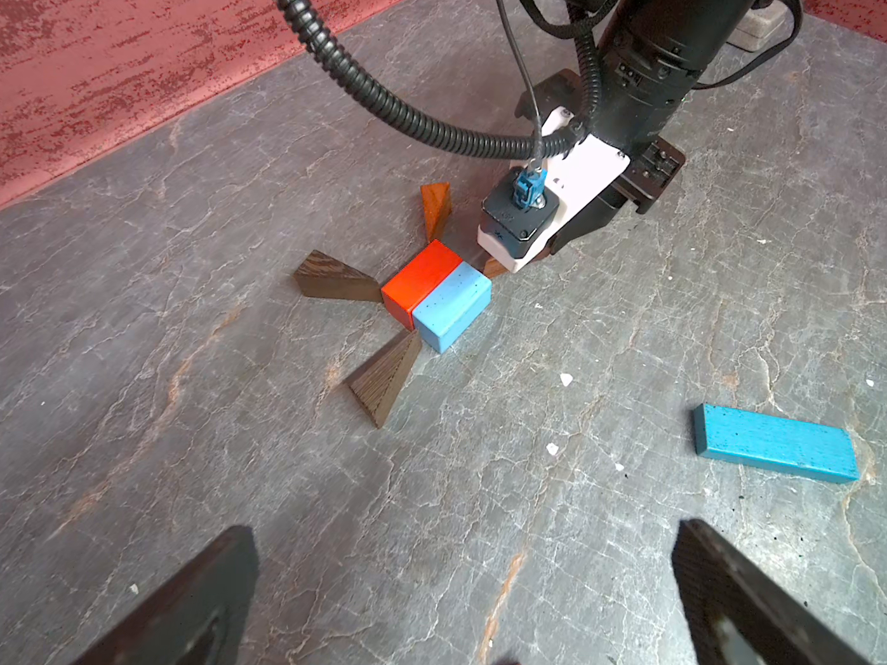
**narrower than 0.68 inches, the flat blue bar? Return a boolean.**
False

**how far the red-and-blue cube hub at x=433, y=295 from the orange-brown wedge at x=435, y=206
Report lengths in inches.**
Around 3.2 inches

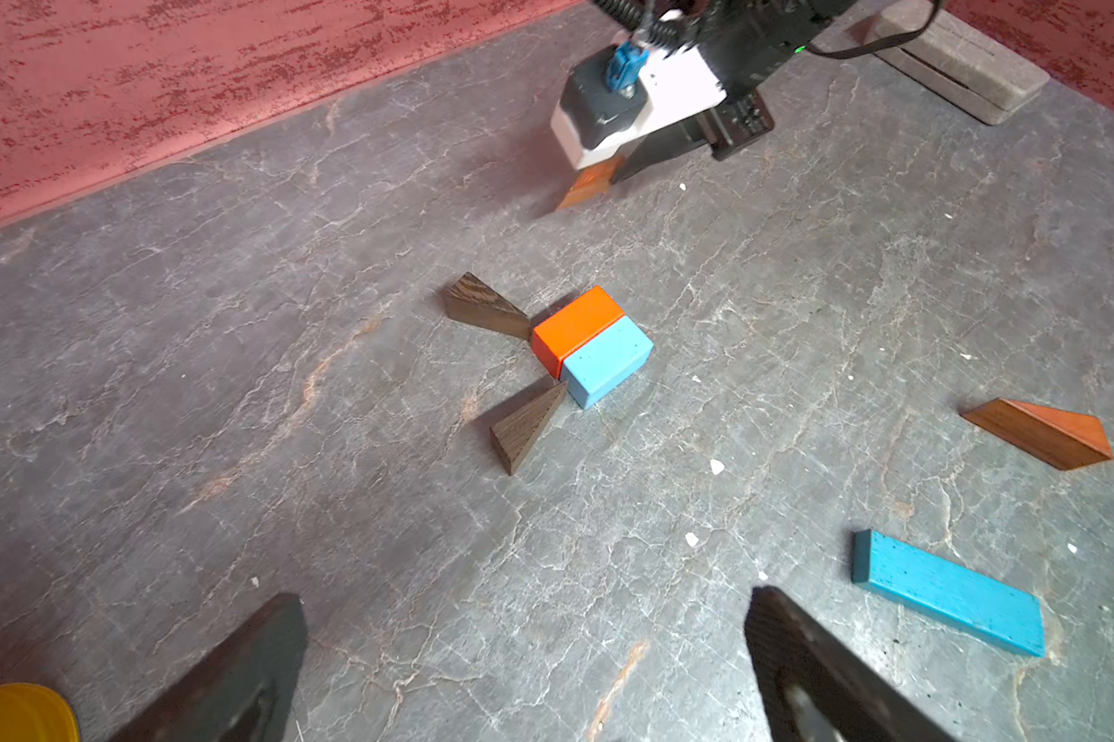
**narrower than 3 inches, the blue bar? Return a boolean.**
True

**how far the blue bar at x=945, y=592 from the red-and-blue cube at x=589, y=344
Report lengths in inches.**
Around 9.5 inches

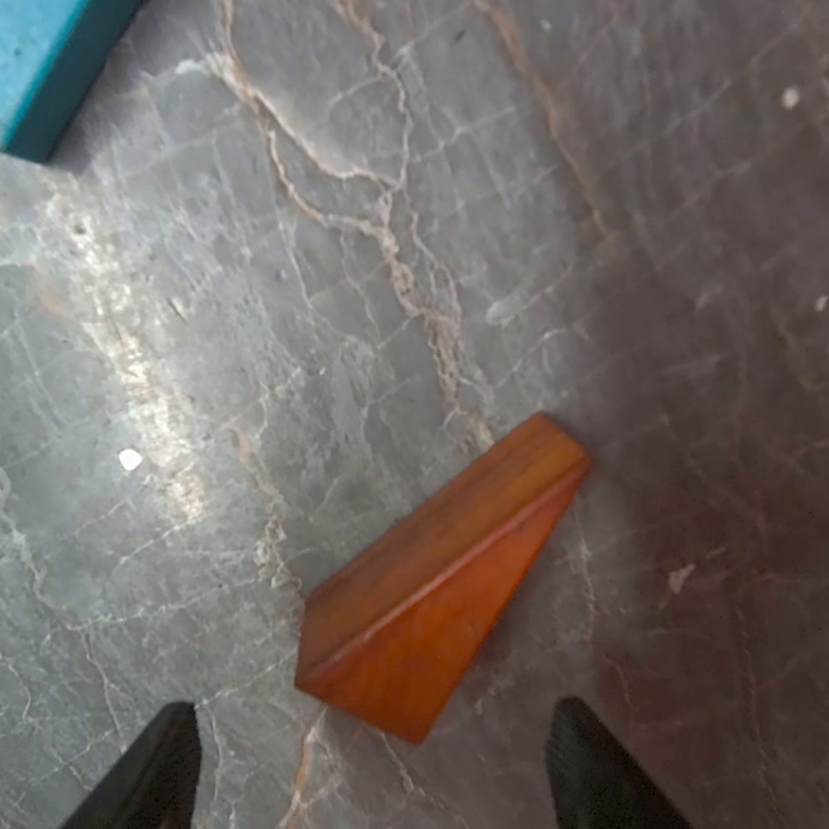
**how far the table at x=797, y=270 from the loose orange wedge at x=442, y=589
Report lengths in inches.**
Around 3.7 inches

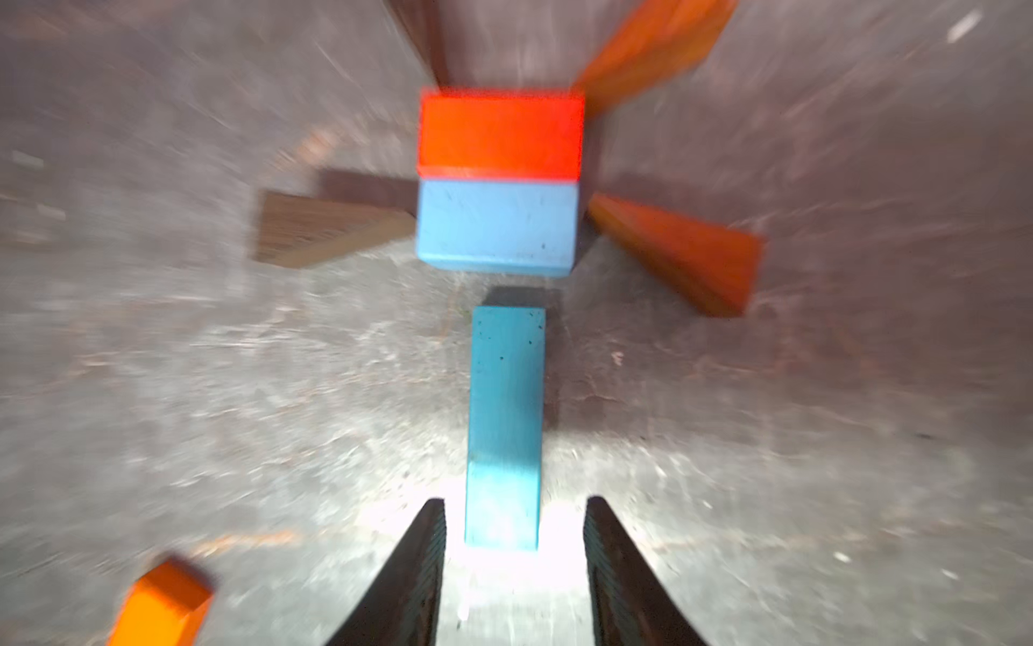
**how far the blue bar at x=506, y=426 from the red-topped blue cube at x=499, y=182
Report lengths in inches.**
Around 3.4 inches

